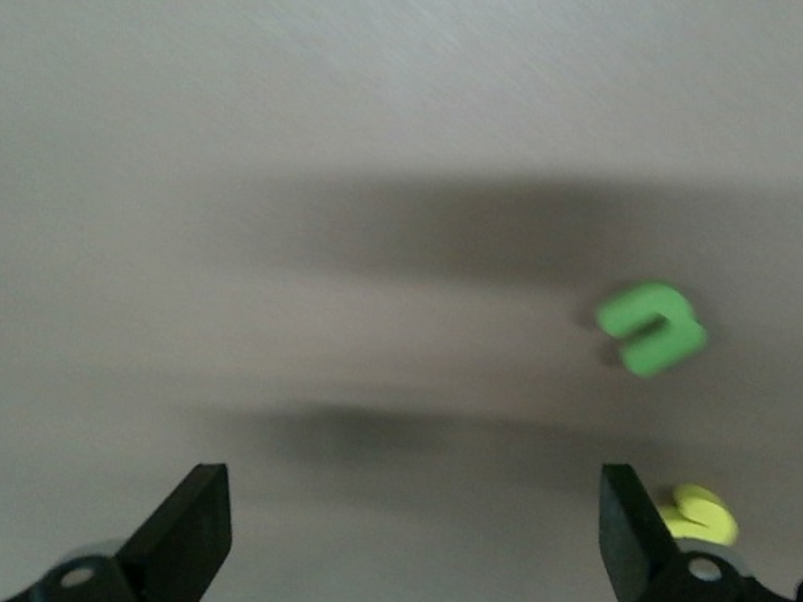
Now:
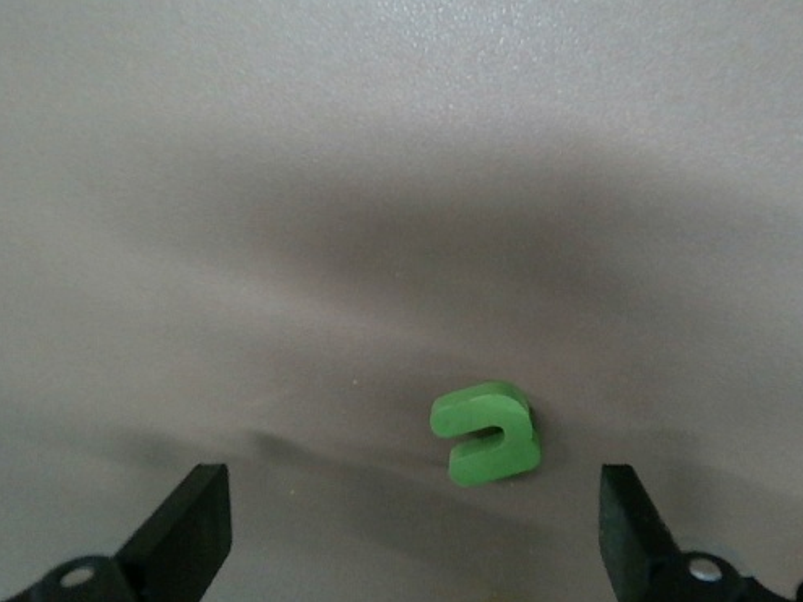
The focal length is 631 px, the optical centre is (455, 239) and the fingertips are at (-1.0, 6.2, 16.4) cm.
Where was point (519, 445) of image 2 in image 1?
[685, 328]
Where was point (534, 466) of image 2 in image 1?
[704, 344]
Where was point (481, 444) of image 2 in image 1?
[649, 336]
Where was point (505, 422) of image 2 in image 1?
[667, 310]
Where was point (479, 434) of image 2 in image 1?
[646, 326]
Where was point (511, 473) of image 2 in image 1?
[684, 354]
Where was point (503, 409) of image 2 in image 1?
[663, 299]
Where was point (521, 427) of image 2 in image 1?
[683, 311]
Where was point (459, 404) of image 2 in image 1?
[622, 303]
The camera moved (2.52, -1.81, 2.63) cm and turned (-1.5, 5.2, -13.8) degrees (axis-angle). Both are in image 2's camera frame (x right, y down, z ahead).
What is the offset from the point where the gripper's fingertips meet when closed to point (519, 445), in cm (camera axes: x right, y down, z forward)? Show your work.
Same point in image 1: (685, 328)
Lens distortion: small
Without the rotation = (685, 328) rotated by (1.5, -5.2, 13.8) degrees = (597, 353)
Disparity in y = 353 - 445 = -92 px
Pixels from centre = 353 - 239 = 114 px
Depth = (focal length × move down - pixels from centre × move ahead) / disparity = (631 × (-1.81) - 114 × 2.63) / (-92) = (-1142.11 - 299.82) / (-92) = -1441.93 / (-92) = 15.7 cm
Right of the camera = (x - centre x) × depth / focal length = (519 - 455) × 15.7 / 631 = 1.6 cm
Down from the camera = (y - centre y) × depth / focal length = (445 - 239) × 15.7 / 631 = 5.1 cm
From the fingertips = (right, down, depth) - fingertips = (1.6, 5.1, 15.7) - (-1.0, 6.2, 16.4) = (2.6, -1.1, -0.7) cm
Is that point where the fingertips would close? maybe
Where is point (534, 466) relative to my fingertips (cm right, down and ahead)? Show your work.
Same point in image 1: (704, 344)
Lens distortion: small
Without the rotation = (704, 344) rotated by (1.5, -5.2, 13.8) degrees = (611, 372)
Disparity in y = 372 - 466 = -94 px
Pixels from centre = 372 - 239 = 133 px
Depth = (focal length × move down - pixels from centre × move ahead) / disparity = (631 × (-1.81) - 133 × 2.63) / (-94) = (-1142.11 - 349.79) / (-94) = -1491.9 / (-94) = 15.9 cm
Right of the camera = (x - centre x) × depth / focal length = (534 - 455) × 15.9 / 631 = 2.0 cm
Down from the camera = (y - centre y) × depth / focal length = (466 - 239) × 15.9 / 631 = 5.7 cm
From the fingertips = (right, down, depth) - fingertips = (2.0, 5.7, 15.9) - (-1.0, 6.2, 16.4) = (3.0, -0.5, -0.5) cm
Is that point where the fingertips would close? maybe
